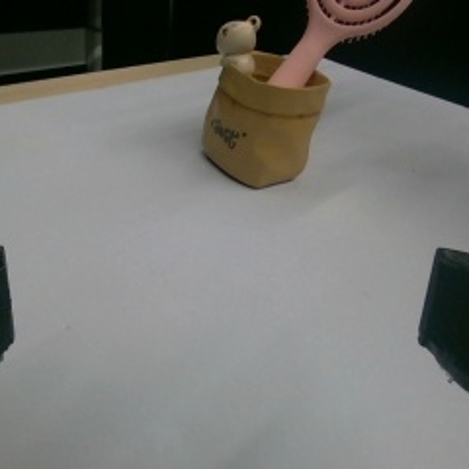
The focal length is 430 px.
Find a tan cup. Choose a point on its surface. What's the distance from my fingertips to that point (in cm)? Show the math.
Where the fingertips would meet: at (213, 262), depth ~ 11.4 cm
Tan cup: at (262, 116), depth ~ 28.3 cm
Ahead = object depth - fingertip depth = 28.3 - 11.4 = 16.9 cm
Right of the fingertips ~ 4.7 cm
Down from the fingertips ~ -8.6 cm
Distance = sqrt(ahead**2 + right**2 + down**2) = sqrt(16.9**2 + 4.7**2 + (-8.6)**2) = 19.5 cm
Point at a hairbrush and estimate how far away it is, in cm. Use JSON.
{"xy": [335, 24], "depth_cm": 28.5}
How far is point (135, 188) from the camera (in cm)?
30.0
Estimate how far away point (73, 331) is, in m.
0.20
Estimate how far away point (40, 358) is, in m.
0.19
